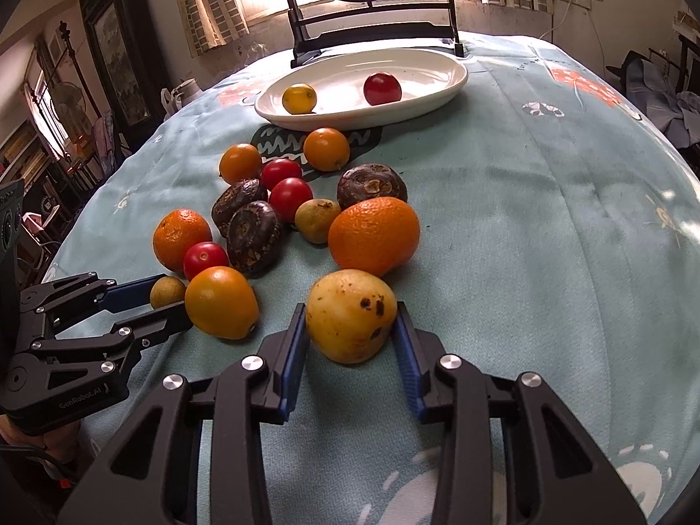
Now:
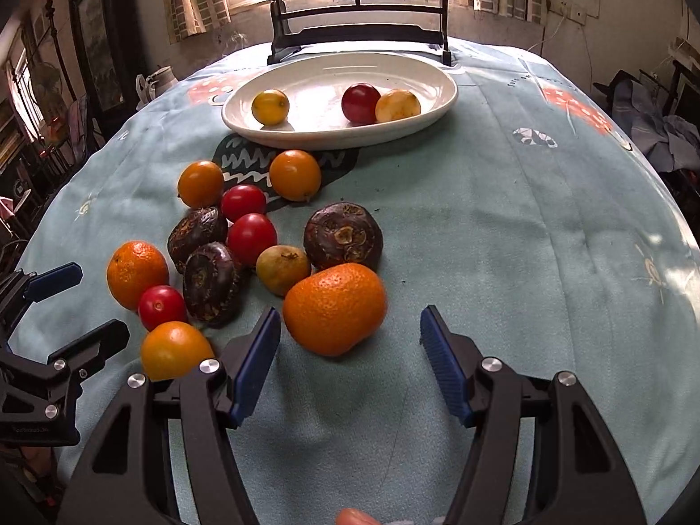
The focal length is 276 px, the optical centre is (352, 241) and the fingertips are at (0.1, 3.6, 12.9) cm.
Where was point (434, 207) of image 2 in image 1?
[452, 168]
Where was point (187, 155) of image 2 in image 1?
[223, 147]
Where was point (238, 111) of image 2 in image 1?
[270, 104]
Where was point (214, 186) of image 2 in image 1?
[253, 164]
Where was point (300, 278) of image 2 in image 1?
[337, 215]
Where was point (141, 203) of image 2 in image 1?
[181, 190]
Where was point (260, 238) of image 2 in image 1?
[298, 195]
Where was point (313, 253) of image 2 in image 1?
[345, 203]
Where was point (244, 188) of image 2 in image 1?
[281, 161]
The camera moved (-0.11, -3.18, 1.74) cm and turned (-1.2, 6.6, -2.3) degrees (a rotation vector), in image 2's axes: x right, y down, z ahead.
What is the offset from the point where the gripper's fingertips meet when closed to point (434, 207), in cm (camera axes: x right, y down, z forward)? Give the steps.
In image 1: (452, 168)
Lens distortion: too large to triangulate
Depth by eye ≈ 17.1 cm
Right of the camera ≈ 5.3 cm
Down from the camera ≈ -2.2 cm
Offset = (right, down, depth) − fingertips = (5.3, -2.2, 17.1) − (0.1, 3.6, 12.9) = (5.2, -5.8, 4.2) cm
If I closed now, would that point be between the fingertips? no
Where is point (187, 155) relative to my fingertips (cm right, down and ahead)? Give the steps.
In image 1: (223, 147)
Lens distortion: large, but it has little effect on this depth
Corrected for the turn = (223, 147) rotated by (1.2, -6.6, 2.3) degrees = (185, 128)
Shift in y = 128 − 155 = -27 px
Pixels from centre = 128 − 241 = -113 px
Depth = (focal length × move down − pixels from centre × move ahead) ÷ shift = (276 × (-3.18) − (-113) × 1.74) ÷ (-27) = (-877.68 − (-196.62)) ÷ (-27) = -681.06 ÷ (-27) = 25.2 cm
Right of the camera ≈ -18.1 cm
Down from the camera ≈ -9.4 cm
Offset = (right, down, depth) − fingertips = (-18.1, -9.4, 25.2) − (0.1, 3.6, 12.9) = (-18.2, -13.0, 12.3) cm
If I closed now, would that point be between the fingertips? no
